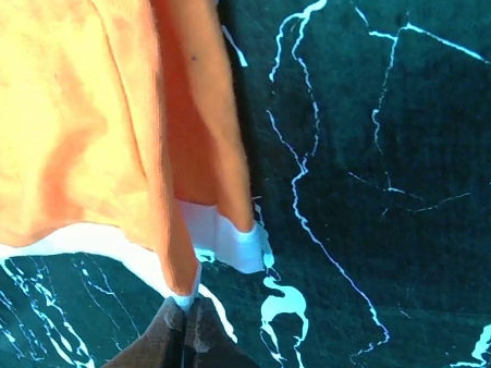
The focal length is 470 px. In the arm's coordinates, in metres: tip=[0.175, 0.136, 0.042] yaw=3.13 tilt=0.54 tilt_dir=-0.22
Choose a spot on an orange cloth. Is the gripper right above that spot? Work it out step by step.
Orange cloth: at (57, 83)
Spot straight below the gripper: (227, 256)
Offset right in the image ≈ -0.060 m
Offset up in the image ≈ 0.052 m
Image right, in the arm's axes = (cos(yaw), sin(yaw)) = (cos(3.13), sin(3.13)) = (-1.000, 0.012)
Image up, in the arm's axes = (-sin(yaw), cos(yaw)) = (-0.012, -1.000)
Move = offset right × image right + offset up × image up = -0.060 × (-1.000, 0.012) + 0.052 × (-0.012, -1.000) = (0.059, -0.053) m
New position = tip + move = (0.175, 0.136) + (0.059, -0.053) = (0.234, 0.083) m
Distance to move = √(0.059² + (-0.053)²) = 0.079 m
Lined up (within 0.02 m)? 0.079 ≥ 0.02, so no
